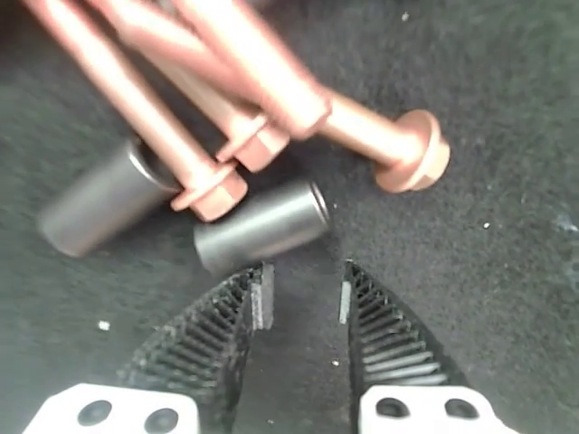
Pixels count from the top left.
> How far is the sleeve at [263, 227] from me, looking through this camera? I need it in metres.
approximately 0.116 metres
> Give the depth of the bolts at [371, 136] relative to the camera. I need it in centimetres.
approximately 10.3 centimetres
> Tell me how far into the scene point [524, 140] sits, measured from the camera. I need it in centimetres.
approximately 11.5 centimetres
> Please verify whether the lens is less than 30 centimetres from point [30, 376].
yes
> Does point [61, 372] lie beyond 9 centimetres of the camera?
yes
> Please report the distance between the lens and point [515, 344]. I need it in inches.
approximately 5.9 inches
